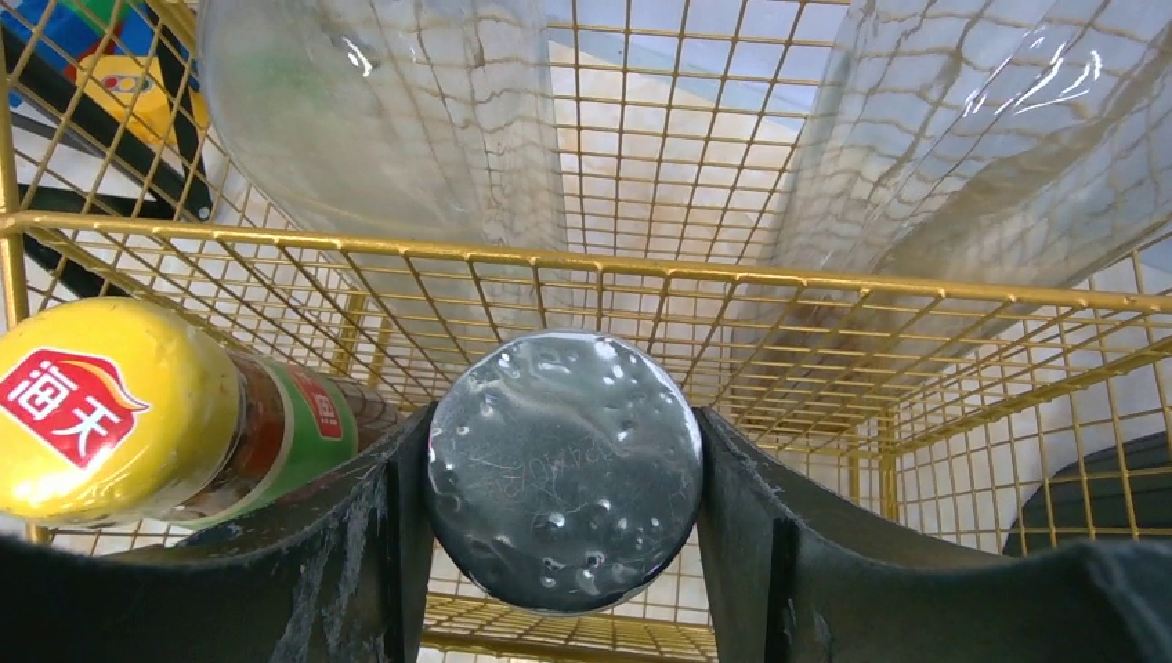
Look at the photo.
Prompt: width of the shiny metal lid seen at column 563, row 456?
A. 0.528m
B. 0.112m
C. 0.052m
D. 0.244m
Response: C. 0.052m

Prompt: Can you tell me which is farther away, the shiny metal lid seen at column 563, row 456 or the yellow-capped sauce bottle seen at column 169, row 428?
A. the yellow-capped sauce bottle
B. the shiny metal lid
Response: B. the shiny metal lid

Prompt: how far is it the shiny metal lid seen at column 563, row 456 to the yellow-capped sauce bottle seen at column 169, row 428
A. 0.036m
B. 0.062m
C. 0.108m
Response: B. 0.062m

